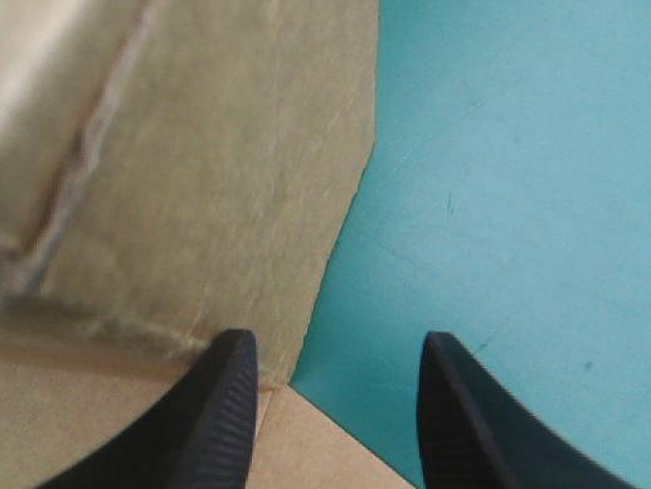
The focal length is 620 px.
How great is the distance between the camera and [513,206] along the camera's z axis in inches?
9.38

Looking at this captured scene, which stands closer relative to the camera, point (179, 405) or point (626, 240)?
point (179, 405)

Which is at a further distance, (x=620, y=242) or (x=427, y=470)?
(x=620, y=242)

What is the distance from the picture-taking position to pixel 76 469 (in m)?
0.075

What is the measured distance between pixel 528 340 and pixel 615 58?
0.116m

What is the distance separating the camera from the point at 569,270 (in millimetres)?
233

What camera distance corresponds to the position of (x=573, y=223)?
23.5 centimetres

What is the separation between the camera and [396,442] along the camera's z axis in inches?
9.08

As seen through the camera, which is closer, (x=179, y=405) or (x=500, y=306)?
(x=179, y=405)

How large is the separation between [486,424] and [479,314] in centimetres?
15.1

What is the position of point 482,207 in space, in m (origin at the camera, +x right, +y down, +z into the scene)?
(0.061, -0.014, 0.239)

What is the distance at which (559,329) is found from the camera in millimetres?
230

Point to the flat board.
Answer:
[180, 129]

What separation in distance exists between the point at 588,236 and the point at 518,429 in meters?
0.167

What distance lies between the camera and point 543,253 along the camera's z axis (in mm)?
235

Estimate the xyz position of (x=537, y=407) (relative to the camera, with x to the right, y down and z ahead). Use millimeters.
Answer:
(76, 58, 227)

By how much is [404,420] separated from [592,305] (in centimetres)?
8.0

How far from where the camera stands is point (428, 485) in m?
0.113
